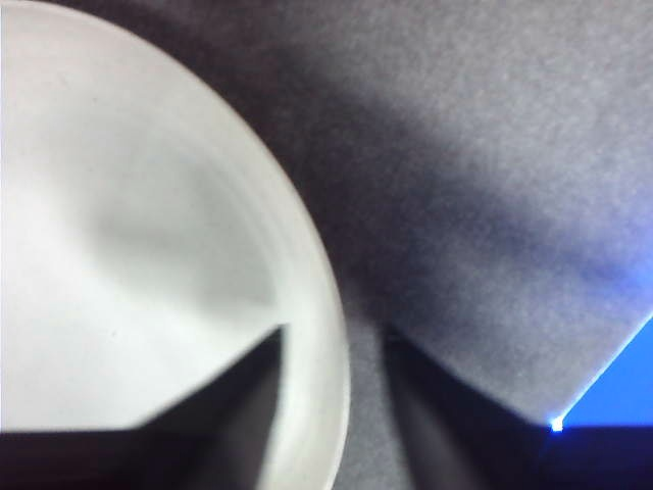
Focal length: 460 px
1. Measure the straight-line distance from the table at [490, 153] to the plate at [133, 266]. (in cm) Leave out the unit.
11
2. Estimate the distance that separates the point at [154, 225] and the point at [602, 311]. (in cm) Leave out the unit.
13
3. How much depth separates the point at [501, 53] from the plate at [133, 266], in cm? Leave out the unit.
2
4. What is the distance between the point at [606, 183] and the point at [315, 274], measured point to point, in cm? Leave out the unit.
8
